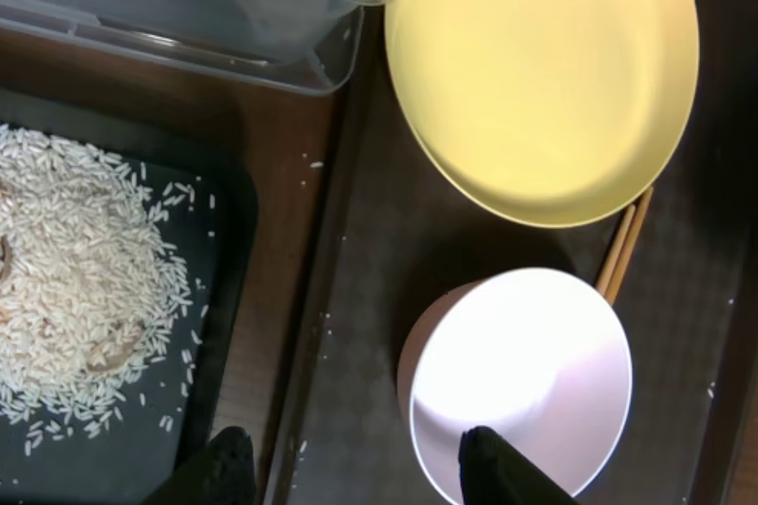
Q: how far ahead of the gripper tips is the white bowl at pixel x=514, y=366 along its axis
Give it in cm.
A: 15.6 cm
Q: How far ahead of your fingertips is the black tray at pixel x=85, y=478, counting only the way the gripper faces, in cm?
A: 8.8 cm
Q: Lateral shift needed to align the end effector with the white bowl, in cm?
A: Right 9.0 cm
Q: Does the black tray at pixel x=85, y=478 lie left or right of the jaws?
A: Left
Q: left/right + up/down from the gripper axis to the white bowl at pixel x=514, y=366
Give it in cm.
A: Right 9.0 cm; down 9.3 cm
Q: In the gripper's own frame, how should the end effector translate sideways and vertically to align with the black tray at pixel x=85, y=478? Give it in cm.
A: Left 12.0 cm; down 10.6 cm
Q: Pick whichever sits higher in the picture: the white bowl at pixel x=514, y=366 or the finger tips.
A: The white bowl at pixel x=514, y=366
